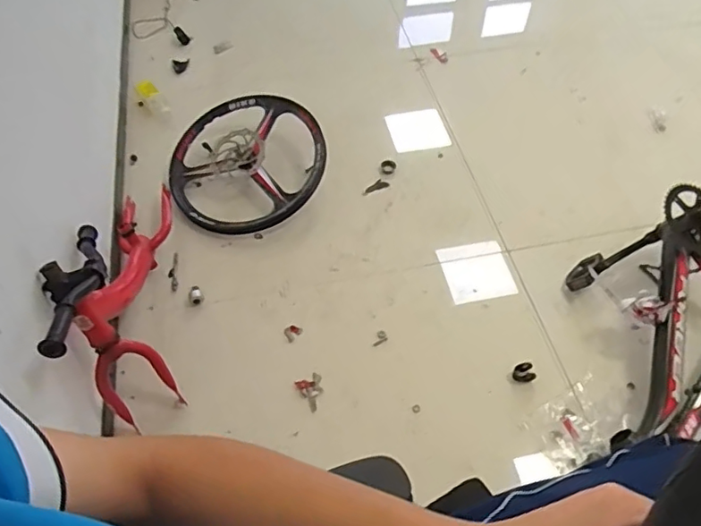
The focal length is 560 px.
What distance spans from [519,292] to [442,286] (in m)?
0.179

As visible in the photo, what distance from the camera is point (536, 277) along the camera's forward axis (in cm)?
132.0

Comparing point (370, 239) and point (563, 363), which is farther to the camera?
point (370, 239)

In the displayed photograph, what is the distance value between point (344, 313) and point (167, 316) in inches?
15.77

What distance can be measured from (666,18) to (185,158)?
1797 mm

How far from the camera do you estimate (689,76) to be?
176.4cm

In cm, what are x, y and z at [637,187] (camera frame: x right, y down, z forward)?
(76.9, -20.2, 150.1)

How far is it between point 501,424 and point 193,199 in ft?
3.033

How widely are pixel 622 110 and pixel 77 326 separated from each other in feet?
5.158

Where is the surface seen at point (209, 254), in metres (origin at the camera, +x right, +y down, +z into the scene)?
(-0.343, -0.020, 1.366)

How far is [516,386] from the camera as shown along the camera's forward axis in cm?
115.5

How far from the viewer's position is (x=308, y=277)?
1.325m

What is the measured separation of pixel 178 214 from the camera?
1.424 meters

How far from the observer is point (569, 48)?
1866 millimetres

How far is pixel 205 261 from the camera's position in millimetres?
1353

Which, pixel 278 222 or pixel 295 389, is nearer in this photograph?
pixel 295 389

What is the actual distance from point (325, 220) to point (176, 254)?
1.209 feet

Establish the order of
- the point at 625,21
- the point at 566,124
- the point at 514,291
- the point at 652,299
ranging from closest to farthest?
the point at 652,299 → the point at 514,291 → the point at 566,124 → the point at 625,21

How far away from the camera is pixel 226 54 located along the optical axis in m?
1.899

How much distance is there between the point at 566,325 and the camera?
1249mm

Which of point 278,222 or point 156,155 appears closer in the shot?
point 278,222

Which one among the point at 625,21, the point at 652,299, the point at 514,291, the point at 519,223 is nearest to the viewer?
the point at 652,299

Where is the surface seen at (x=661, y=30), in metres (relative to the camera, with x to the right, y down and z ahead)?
(1.098, -0.820, 1.984)
